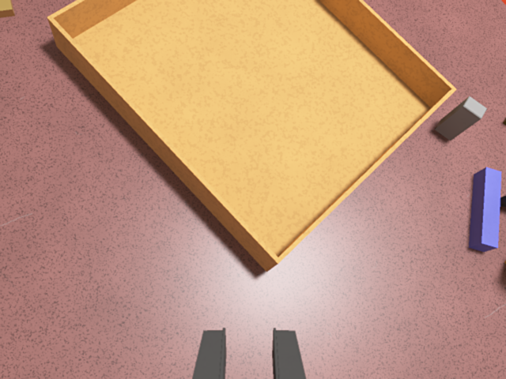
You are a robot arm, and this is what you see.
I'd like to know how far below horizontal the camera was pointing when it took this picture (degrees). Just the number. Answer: 68
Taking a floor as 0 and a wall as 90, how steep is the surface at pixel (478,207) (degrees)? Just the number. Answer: 90
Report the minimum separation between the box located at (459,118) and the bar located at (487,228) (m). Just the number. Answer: 0.043
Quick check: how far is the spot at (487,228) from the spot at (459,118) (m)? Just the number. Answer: 0.115
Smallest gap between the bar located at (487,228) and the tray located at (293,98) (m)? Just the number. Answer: 0.080
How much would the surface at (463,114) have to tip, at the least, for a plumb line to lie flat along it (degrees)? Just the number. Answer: 0
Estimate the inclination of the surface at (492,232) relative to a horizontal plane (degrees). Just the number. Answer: 0
